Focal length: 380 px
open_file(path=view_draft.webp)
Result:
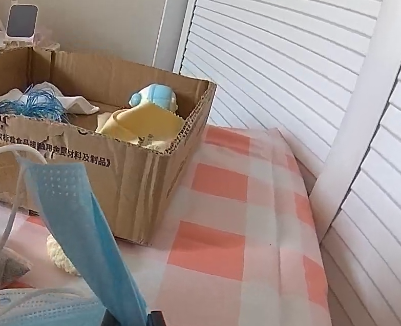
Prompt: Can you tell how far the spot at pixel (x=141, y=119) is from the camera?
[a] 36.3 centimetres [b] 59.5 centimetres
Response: a

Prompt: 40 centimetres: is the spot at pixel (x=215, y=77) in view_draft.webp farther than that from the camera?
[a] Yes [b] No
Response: a

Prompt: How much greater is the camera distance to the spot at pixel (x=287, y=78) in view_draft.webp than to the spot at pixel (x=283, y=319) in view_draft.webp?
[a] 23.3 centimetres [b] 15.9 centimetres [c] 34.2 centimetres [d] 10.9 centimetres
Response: c

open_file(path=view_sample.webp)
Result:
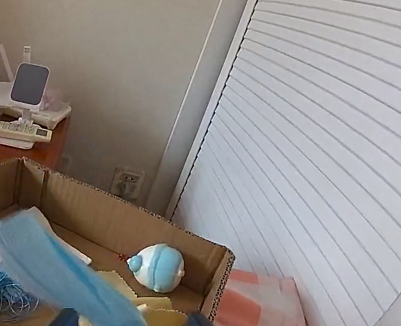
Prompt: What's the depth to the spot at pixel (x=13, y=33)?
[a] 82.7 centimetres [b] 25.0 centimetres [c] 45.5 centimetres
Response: a

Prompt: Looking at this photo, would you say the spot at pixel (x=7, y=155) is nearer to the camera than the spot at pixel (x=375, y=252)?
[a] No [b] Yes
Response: a

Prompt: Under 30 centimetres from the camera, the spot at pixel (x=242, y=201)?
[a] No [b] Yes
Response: a

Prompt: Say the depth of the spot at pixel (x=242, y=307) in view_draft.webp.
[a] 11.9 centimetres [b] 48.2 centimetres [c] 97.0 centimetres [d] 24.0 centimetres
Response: d

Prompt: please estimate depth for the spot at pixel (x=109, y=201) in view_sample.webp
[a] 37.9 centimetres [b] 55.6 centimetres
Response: a

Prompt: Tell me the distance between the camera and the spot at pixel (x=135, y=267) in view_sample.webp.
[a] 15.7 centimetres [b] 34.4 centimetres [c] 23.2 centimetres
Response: b

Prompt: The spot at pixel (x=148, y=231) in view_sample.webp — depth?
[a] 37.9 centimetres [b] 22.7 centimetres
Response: a

